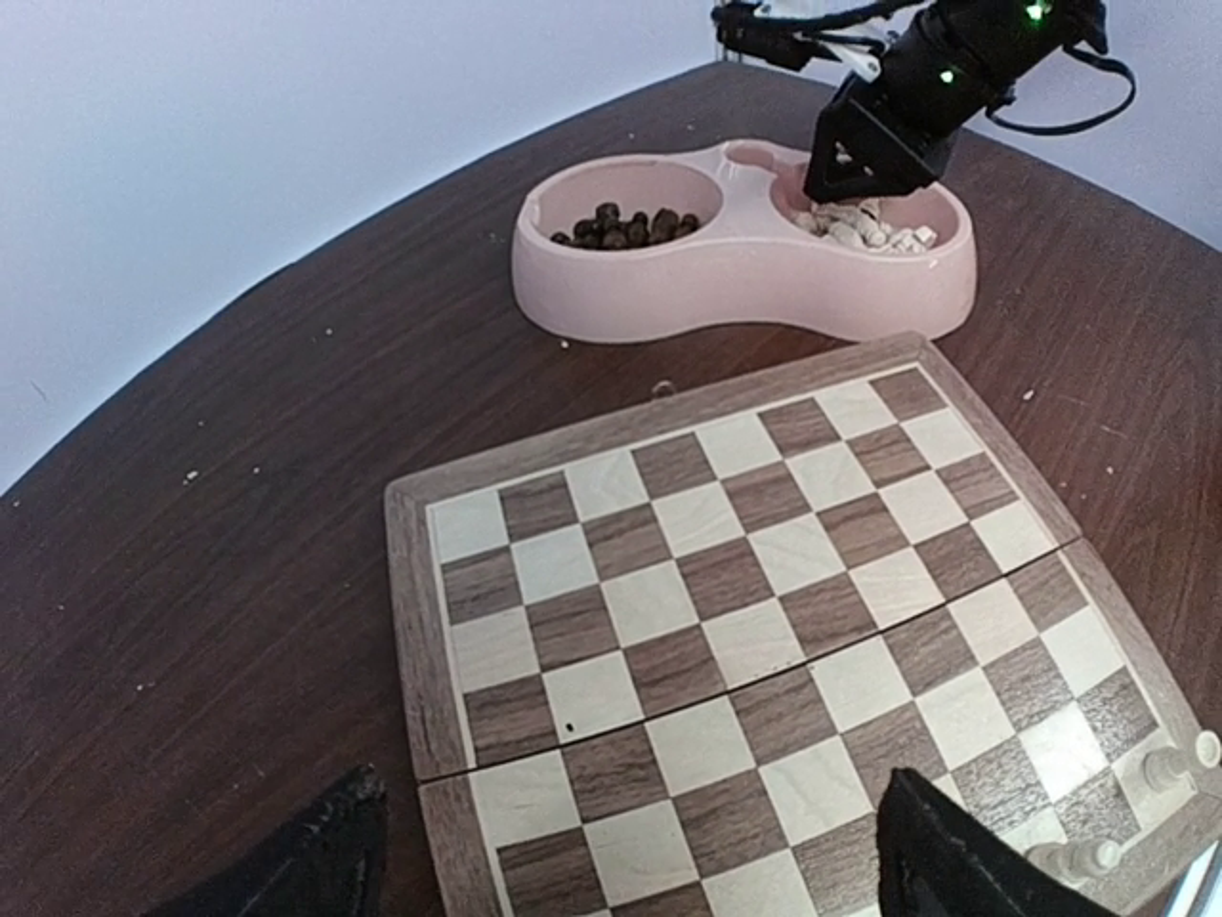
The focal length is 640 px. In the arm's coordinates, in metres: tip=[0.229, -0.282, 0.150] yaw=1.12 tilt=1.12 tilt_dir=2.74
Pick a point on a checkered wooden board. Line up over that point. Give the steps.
Checkered wooden board: at (728, 807)
Where the gripper would land: (671, 868)
Offset right in the image ≈ 0.019 m
Offset up in the image ≈ 0.020 m
Image right, in the arm's axes = (cos(yaw), sin(yaw)) = (cos(1.12), sin(1.12)) = (0.436, 0.900)
Image up, in the arm's axes = (-sin(yaw), cos(yaw)) = (-0.900, 0.436)
Move = offset right * image right + offset up * image up = 0.019 * (0.436, 0.900) + 0.020 * (-0.900, 0.436) = (-0.010, 0.026) m
New position = tip + move = (0.229, -0.282) + (-0.010, 0.026) = (0.219, -0.256) m
Length of the move = sqrt((-0.010)^2 + 0.026^2) = 0.028 m
Lined up before moving (within 0.02 m)? 0.028 >= 0.02, so no
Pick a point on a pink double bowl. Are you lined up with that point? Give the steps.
Pink double bowl: at (749, 266)
Where the gripper would land: (671, 868)
Offset right in the image ≈ 0.054 m
Offset up in the image ≈ 0.294 m
Image right, in the arm's axes = (cos(yaw), sin(yaw)) = (cos(1.12), sin(1.12)) = (0.436, 0.900)
Image up, in the arm's axes = (-sin(yaw), cos(yaw)) = (-0.900, 0.436)
Move = offset right * image right + offset up * image up = 0.054 * (0.436, 0.900) + 0.294 * (-0.900, 0.436) = (-0.241, 0.177) m
New position = tip + move = (0.229, -0.282) + (-0.241, 0.177) = (-0.012, -0.105) m
Length of the move = sqrt((-0.241)^2 + 0.177^2) = 0.299 m
Lined up (within 0.02 m)? 0.299 >= 0.02, so no
